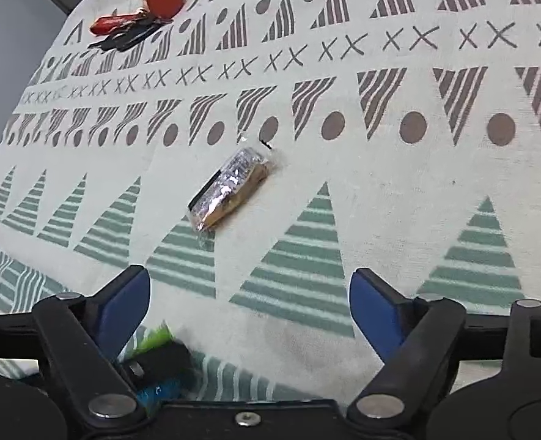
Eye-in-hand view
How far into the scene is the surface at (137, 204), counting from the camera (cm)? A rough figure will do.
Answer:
32
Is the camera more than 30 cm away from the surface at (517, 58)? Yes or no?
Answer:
no
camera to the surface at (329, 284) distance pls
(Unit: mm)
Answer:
209
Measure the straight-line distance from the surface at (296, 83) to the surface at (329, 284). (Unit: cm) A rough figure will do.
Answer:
14
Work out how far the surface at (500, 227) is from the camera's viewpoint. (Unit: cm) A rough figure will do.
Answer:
18
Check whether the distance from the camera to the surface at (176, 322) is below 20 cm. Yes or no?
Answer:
no
